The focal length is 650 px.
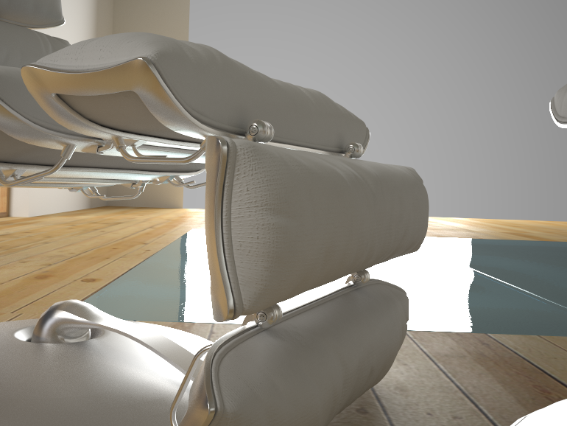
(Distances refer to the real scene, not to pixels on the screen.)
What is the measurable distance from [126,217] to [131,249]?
2.13 m

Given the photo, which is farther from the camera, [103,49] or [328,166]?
[328,166]

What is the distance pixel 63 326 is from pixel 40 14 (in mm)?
609

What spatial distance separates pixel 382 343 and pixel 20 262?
1526mm

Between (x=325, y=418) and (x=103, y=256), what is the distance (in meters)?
1.77

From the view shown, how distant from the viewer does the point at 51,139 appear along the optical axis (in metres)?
0.58

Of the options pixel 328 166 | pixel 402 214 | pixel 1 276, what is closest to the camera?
pixel 328 166

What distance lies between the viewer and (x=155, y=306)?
1.39 metres

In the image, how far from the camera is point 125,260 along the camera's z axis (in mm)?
2139

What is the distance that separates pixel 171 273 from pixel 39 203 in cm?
280

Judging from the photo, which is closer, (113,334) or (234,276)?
(234,276)

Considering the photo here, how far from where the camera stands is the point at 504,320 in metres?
1.40

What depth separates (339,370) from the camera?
2.08 feet

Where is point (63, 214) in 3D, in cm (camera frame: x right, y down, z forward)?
(-155, 1, 453)

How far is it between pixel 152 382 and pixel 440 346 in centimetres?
59

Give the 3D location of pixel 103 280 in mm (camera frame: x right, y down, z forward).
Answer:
(-474, 177, 1708)

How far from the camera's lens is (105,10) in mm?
5852

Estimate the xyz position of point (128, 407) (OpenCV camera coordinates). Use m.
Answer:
(-0.16, 0.20, 0.67)

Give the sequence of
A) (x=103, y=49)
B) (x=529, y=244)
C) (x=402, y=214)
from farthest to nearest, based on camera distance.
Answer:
(x=529, y=244), (x=402, y=214), (x=103, y=49)

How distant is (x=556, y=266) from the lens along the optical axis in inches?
96.9

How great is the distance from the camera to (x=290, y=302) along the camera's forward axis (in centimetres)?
150

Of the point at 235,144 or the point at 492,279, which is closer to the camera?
the point at 235,144

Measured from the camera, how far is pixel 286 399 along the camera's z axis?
0.52m
